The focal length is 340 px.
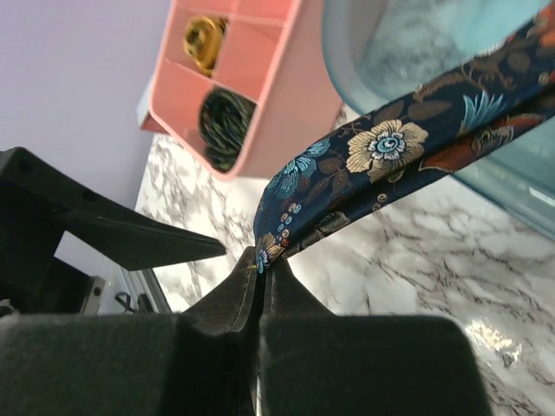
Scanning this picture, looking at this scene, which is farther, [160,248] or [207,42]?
[207,42]

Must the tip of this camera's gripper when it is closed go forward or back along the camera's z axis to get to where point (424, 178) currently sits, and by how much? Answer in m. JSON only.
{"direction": "back", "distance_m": 0.044}

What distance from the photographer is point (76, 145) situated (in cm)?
59.9

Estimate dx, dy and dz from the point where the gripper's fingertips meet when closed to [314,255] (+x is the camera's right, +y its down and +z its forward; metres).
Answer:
(0.036, 0.020, 0.148)

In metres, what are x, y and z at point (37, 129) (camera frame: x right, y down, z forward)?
(-0.400, -0.133, 0.556)

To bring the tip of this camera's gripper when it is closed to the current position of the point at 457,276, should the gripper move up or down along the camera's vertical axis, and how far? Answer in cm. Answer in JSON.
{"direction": "down", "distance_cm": 2.1}

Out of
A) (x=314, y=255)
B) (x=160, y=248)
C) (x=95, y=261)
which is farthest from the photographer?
(x=95, y=261)

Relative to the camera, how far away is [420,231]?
0.226 m

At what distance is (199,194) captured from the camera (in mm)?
474

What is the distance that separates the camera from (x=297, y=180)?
117 millimetres

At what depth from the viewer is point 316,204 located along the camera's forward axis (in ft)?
0.355

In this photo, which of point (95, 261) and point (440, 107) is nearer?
point (440, 107)

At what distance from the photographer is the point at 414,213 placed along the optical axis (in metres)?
0.230

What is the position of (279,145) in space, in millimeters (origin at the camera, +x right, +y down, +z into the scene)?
(0, -49, 259)

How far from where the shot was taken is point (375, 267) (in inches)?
9.85

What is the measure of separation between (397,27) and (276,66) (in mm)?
104

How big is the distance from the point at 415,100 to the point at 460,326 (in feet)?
0.515

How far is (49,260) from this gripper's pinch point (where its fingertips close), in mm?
125

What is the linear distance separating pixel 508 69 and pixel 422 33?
16.6 cm

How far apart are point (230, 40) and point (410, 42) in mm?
159

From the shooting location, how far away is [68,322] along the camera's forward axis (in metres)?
0.034

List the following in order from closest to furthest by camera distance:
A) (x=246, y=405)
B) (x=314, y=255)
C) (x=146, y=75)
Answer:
(x=246, y=405), (x=314, y=255), (x=146, y=75)

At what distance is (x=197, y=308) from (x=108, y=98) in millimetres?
619

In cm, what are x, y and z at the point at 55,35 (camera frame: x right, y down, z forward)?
(-34.1, -26.5, 51.1)

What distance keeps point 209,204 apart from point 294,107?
235 mm

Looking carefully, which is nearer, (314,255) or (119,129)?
(314,255)
